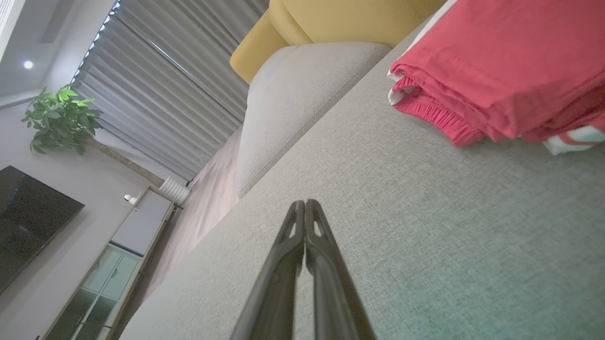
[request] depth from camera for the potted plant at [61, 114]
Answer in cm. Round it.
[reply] 242
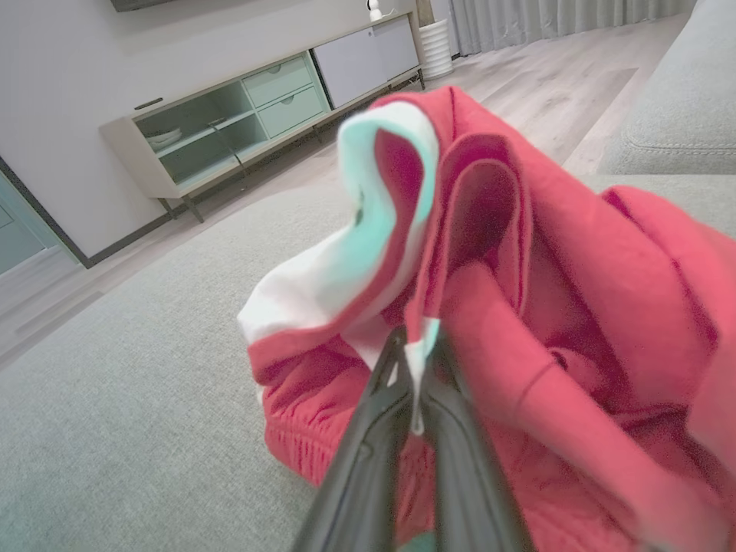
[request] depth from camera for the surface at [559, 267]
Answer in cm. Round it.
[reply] 9
